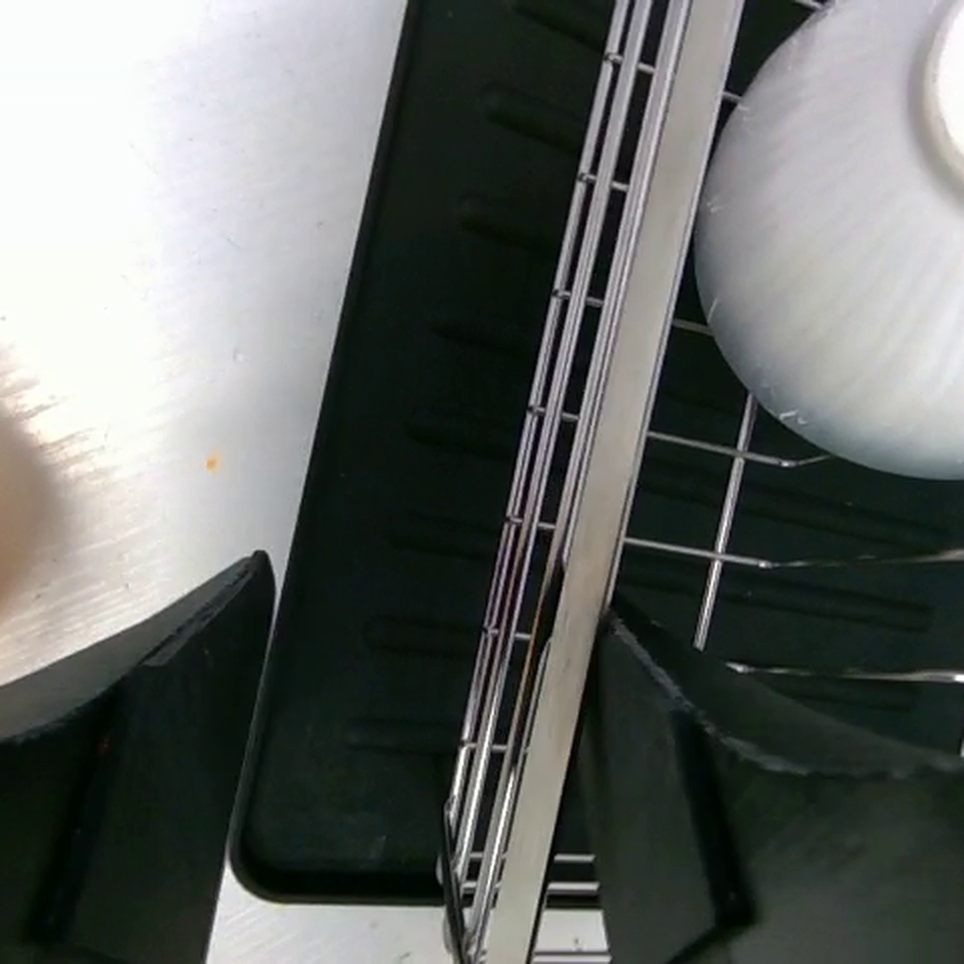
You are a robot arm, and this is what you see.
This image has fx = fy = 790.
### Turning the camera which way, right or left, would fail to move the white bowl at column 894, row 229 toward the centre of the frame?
Left

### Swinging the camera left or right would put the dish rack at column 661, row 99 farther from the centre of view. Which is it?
Left

